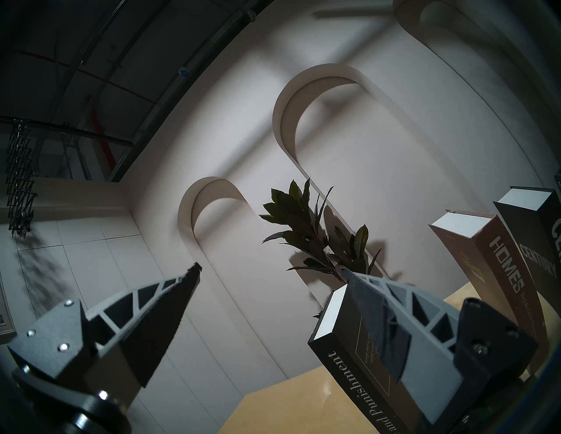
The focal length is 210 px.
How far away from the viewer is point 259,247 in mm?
1910

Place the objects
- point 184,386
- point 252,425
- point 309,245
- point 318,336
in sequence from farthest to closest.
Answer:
point 184,386 > point 309,245 > point 252,425 > point 318,336

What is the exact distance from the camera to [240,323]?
189.7 cm

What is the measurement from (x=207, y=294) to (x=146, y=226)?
1.012 metres

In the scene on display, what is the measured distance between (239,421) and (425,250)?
5.020 feet

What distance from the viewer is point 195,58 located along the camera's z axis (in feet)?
6.187

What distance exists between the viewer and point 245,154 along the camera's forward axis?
1.737 m

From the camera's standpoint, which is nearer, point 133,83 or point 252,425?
point 252,425

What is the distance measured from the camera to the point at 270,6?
1.619 metres

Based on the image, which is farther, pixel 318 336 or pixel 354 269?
pixel 354 269

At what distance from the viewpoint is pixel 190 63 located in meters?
1.911

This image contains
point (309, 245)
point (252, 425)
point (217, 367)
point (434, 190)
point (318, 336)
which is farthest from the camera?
point (217, 367)

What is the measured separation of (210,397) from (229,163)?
6.621 ft

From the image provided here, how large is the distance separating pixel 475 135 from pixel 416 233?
30.43 inches

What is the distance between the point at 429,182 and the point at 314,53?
129.5 centimetres

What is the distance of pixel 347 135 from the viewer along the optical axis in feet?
5.308

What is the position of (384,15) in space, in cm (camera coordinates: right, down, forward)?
(82.8, -152.2, 127.9)

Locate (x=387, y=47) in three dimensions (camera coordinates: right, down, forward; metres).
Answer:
(0.801, -1.201, 1.301)

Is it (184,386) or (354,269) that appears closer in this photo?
(354,269)

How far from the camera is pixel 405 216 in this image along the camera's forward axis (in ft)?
4.869

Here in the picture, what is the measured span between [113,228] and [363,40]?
2.712 metres

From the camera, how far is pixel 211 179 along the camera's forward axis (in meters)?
1.920

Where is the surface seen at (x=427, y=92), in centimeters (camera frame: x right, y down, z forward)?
(101.1, -81.9, 122.7)
